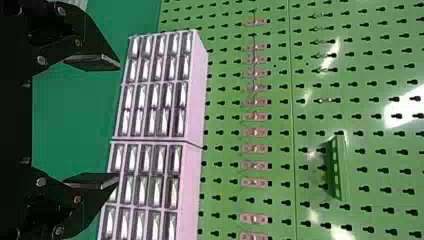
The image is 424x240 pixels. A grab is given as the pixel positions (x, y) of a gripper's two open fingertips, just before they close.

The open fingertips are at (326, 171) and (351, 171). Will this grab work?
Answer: Yes

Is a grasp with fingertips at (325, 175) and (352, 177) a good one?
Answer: Yes

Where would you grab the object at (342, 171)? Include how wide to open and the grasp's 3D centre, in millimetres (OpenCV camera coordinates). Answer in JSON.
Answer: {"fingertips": [[326, 167], [351, 169]], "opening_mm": 60, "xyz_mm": [326, 120, 557]}

